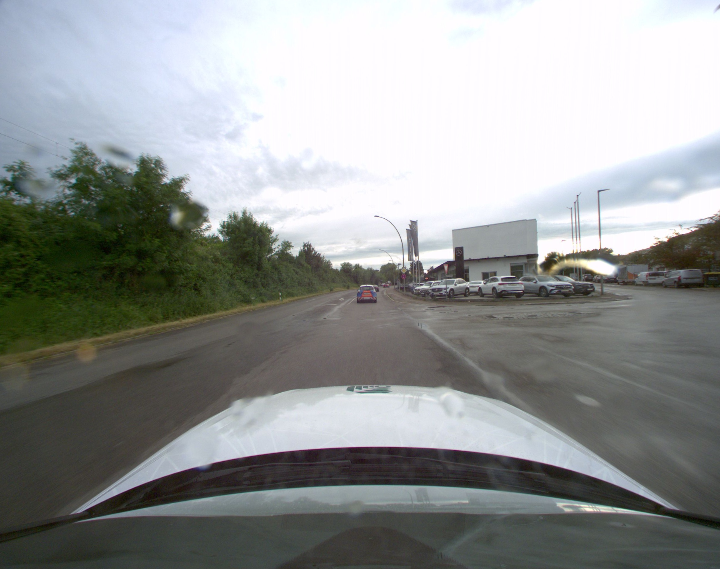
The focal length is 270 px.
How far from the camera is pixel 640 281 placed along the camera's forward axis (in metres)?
36.2

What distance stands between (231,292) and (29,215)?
41.9ft

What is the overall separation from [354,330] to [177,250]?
1258cm

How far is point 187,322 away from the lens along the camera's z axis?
12779 millimetres

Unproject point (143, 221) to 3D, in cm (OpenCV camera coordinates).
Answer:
(-1153, -318, 1403)

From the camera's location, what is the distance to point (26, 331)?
8.29m

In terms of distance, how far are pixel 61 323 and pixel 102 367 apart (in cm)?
620

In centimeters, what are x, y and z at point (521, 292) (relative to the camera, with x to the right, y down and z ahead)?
(1098, 65, 1889)

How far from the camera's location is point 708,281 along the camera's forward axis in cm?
2365

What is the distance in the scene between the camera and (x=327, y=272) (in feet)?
217

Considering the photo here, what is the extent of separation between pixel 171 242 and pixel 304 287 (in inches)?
1103

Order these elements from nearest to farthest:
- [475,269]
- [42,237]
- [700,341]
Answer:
[700,341] < [42,237] < [475,269]

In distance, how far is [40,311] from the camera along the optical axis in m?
9.08

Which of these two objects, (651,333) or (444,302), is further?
(444,302)

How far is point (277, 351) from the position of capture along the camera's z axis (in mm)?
6379

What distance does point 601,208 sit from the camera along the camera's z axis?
21408 millimetres

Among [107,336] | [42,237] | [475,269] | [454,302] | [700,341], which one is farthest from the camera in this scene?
[475,269]

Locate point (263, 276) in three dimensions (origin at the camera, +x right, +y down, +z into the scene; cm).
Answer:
(-1158, -73, 3071)

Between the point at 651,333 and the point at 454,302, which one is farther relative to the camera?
the point at 454,302

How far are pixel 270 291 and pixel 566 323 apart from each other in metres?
26.8

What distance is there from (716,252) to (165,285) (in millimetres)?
43085

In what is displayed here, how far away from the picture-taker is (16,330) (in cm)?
817

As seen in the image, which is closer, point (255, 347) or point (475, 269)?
point (255, 347)
